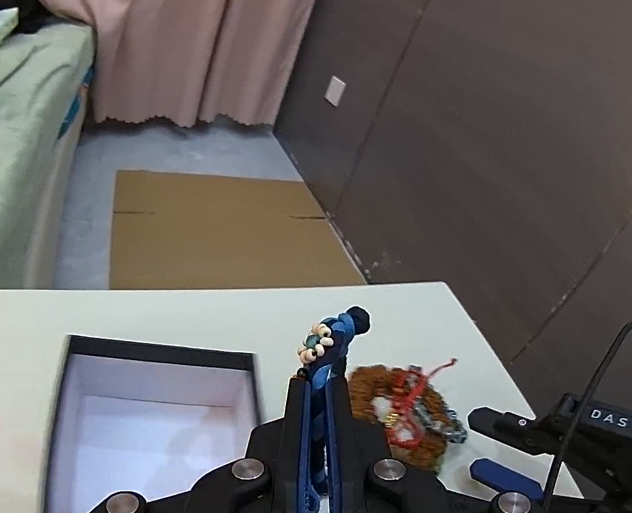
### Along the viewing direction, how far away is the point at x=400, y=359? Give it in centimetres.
31.6

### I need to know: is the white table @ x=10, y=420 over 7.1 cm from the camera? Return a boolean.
true

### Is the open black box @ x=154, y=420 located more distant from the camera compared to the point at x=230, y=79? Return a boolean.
false

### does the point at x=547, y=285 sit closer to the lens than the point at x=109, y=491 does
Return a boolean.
false

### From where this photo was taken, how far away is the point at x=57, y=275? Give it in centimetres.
78.0

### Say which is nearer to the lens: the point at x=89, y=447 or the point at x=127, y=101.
point at x=89, y=447

